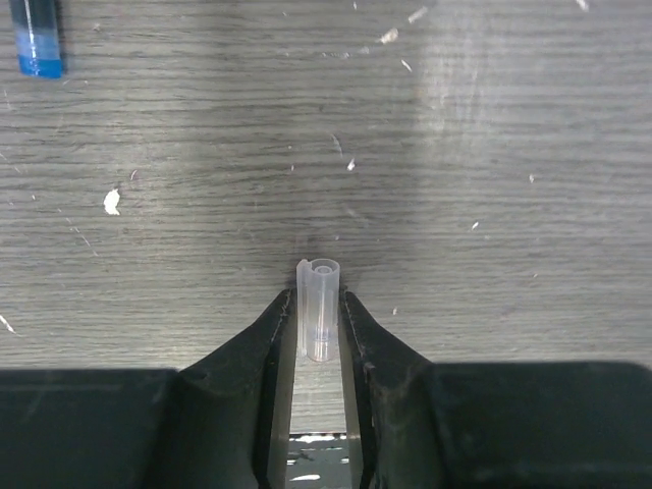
Depth to the surface at (455, 128), please.
About 0.125 meters.
The surface at (503, 237): less than 0.1 meters from camera?
No.
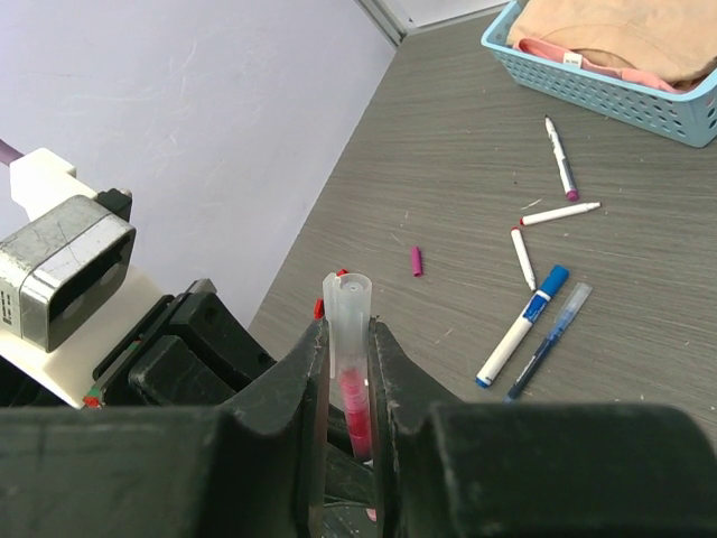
Depth to the surface at (176, 165), please.
About 0.725 meters.
The surface at (84, 254): less than 0.3 meters from camera?
Yes.
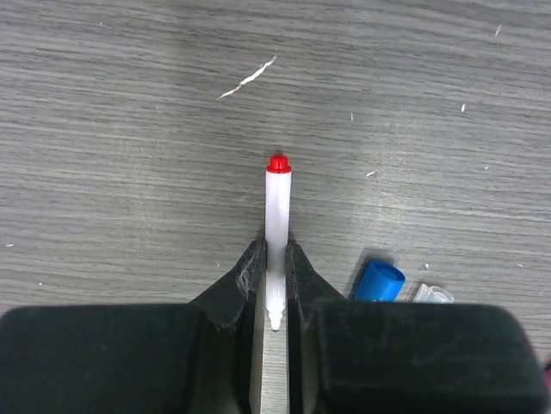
Depth to the surface at (83, 112), please.
About 0.127 meters.
The surface at (136, 284): less than 0.09 meters from camera?
No.
